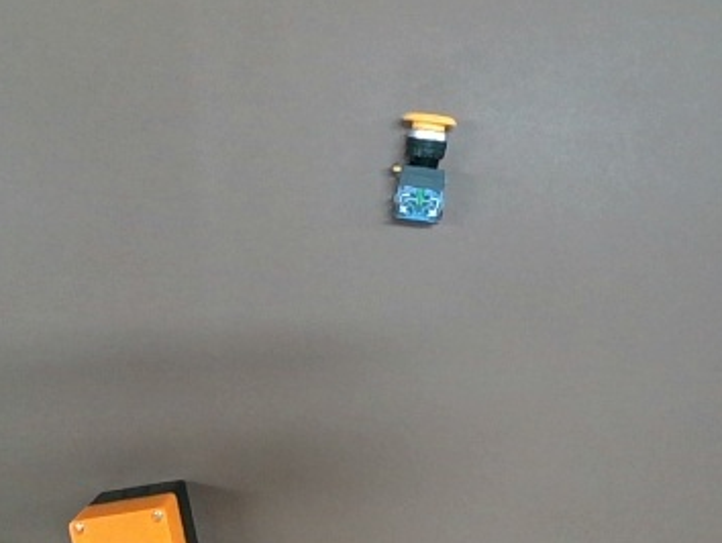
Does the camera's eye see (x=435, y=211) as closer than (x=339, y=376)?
Yes

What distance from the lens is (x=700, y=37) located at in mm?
586

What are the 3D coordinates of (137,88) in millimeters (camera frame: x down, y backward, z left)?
(-135, -598, 166)

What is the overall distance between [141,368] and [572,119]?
37.8 centimetres

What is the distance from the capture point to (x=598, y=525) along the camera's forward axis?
61.3 cm

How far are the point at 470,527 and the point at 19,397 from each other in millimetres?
369

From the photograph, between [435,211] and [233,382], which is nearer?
[435,211]

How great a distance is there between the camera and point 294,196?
1.971ft

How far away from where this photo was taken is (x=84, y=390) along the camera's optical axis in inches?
24.17

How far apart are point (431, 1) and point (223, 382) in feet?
1.068

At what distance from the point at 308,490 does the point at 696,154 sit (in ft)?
1.289

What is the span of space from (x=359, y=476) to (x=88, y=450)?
0.215 metres

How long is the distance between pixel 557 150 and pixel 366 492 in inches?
11.90

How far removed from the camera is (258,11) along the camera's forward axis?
592mm

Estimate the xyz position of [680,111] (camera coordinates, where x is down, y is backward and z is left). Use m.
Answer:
(-0.119, -0.590, -0.238)

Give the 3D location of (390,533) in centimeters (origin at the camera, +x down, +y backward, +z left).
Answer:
(20.9, -61.7, -2.4)

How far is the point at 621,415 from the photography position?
0.606m

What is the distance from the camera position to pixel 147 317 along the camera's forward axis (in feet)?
1.998

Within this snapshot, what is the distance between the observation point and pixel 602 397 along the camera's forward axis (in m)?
0.606

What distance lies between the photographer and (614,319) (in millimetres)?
602
